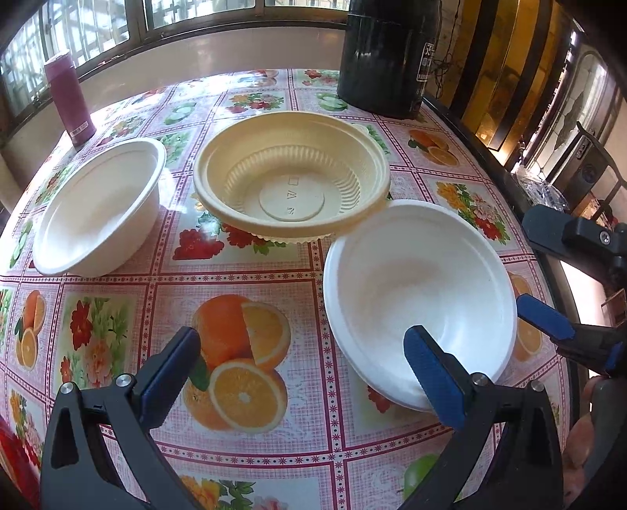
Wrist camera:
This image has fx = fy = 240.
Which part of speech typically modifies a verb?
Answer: An adverb
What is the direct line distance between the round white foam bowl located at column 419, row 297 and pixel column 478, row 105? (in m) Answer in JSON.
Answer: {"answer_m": 1.266}
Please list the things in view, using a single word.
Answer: Bowls
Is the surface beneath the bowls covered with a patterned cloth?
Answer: Yes, the surface is covered with a patterned cloth.
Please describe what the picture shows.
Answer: The picture shows two white bowls and a cream bowl on a table with a fruit-and-flower tablecloth, with the dark jaws of a gripper in the foreground.
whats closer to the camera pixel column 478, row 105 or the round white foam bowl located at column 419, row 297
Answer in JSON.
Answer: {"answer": "round white foam bowl located at column 419, row 297"}
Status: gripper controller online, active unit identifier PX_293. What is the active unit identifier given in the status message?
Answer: PX_293
